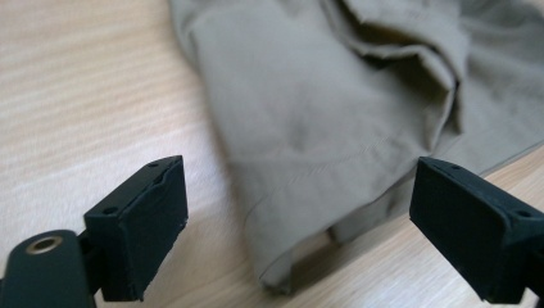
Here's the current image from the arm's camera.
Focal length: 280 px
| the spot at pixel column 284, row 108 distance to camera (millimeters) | 129 |
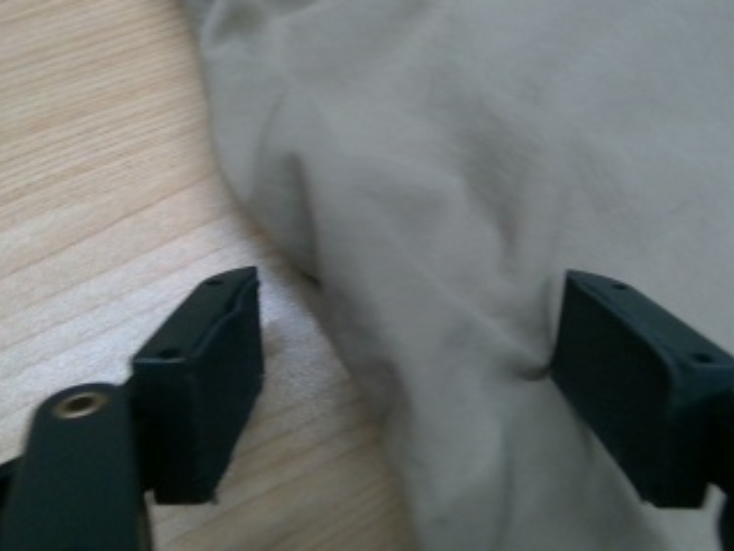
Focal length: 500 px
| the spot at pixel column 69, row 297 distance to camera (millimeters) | 110 |
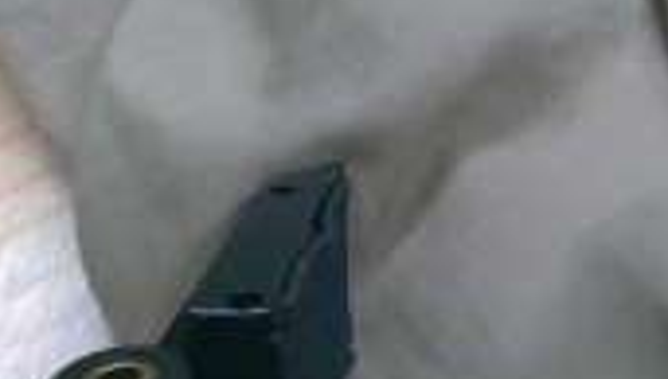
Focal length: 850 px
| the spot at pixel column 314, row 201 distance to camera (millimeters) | 93 |
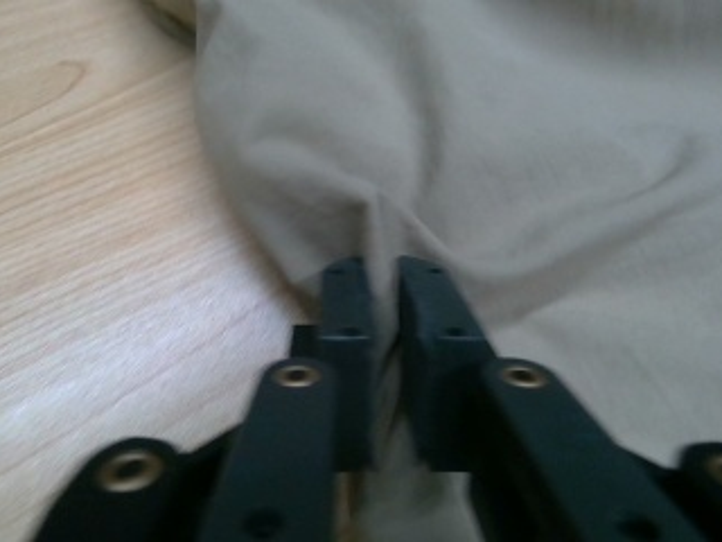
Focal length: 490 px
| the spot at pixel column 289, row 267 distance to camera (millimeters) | 102 |
